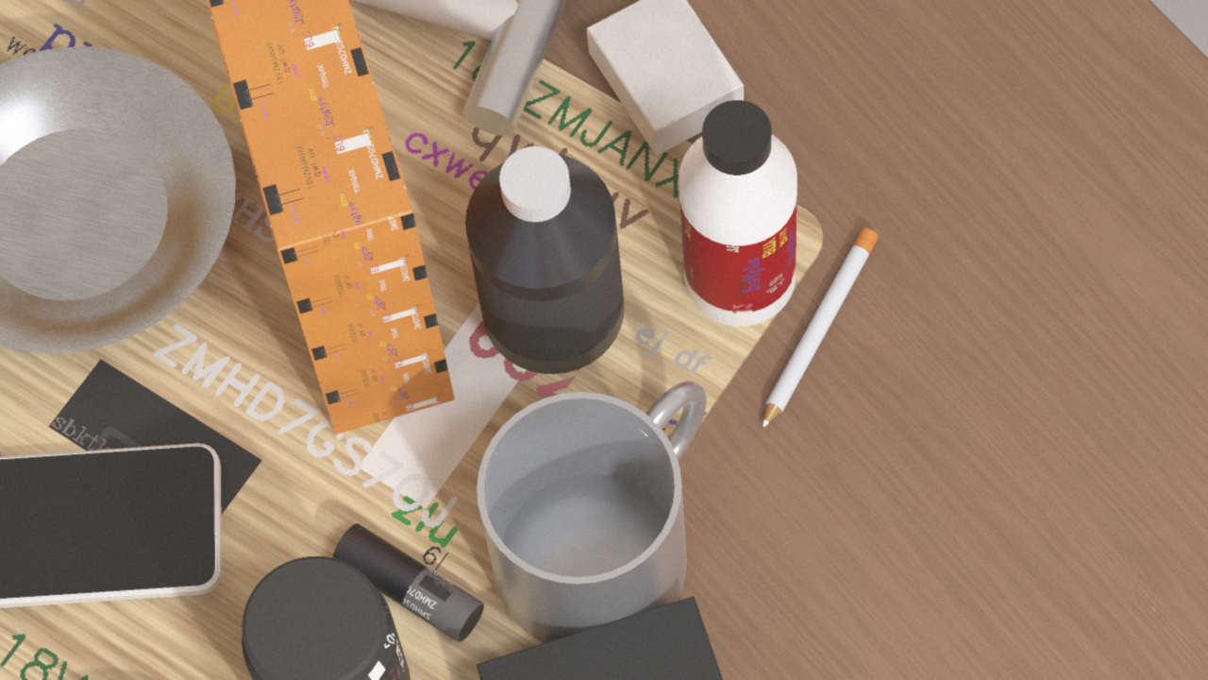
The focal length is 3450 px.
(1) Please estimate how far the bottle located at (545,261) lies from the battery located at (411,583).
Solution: Looks like 0.16 m.
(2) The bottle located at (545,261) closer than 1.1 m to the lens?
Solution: no
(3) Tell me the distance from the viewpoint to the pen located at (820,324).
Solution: Its depth is about 1.60 m.
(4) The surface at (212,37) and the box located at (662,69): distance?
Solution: approx 0.23 m
